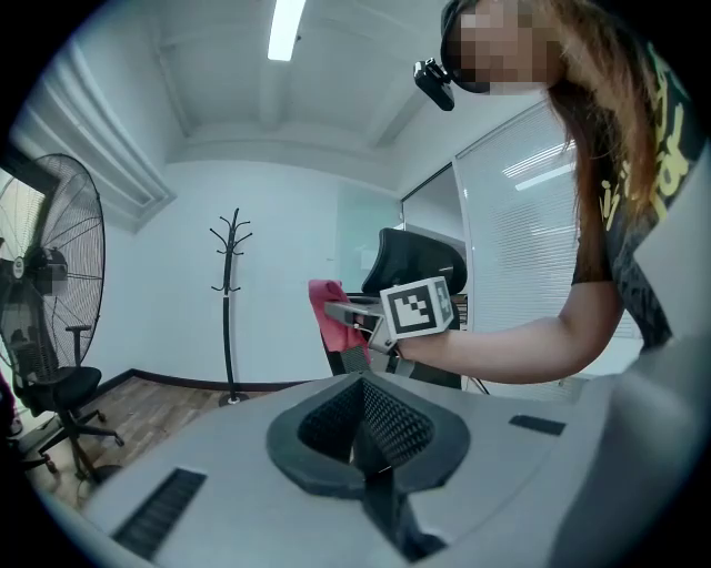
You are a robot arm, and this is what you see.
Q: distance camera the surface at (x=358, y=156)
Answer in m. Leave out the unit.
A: 2.01
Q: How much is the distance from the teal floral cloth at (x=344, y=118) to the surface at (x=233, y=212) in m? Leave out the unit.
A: No teal floral cloth in view.
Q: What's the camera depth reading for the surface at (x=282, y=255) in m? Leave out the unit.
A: 1.54
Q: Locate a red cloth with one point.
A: (x=331, y=332)
